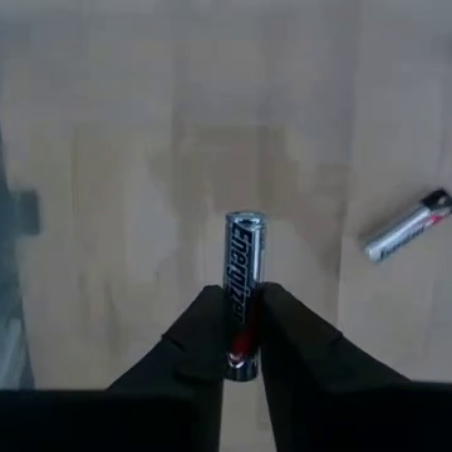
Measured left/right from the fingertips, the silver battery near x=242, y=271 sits 0.1 cm right.
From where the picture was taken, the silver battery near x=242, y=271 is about 9.5 cm away.
